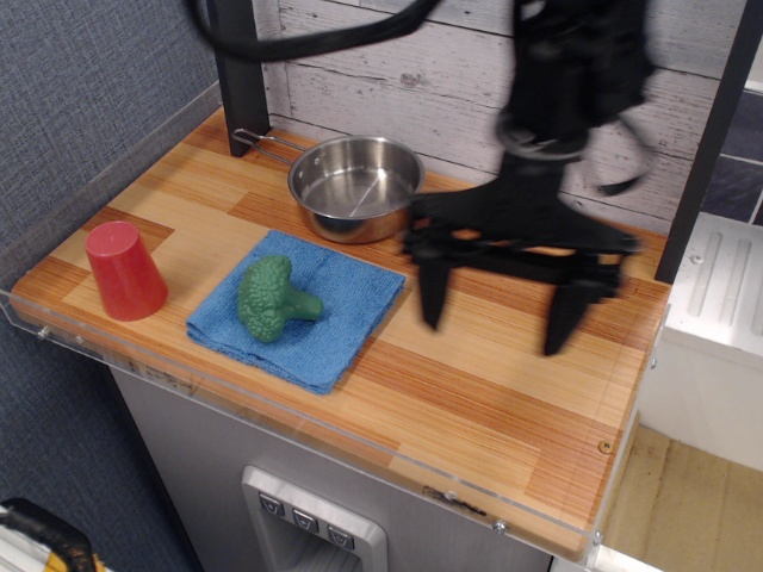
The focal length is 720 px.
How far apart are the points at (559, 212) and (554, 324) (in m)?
0.051
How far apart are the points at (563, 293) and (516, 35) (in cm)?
11.3
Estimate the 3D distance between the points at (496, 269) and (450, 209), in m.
0.037
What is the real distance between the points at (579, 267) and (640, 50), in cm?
9.3
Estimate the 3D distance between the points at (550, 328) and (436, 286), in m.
0.056
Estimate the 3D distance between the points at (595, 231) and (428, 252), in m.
0.071
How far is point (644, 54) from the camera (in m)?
0.262
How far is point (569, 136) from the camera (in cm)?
27.3
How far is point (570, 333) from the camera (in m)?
0.330
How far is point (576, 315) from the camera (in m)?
0.321
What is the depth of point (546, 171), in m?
0.282
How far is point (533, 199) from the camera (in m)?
0.291
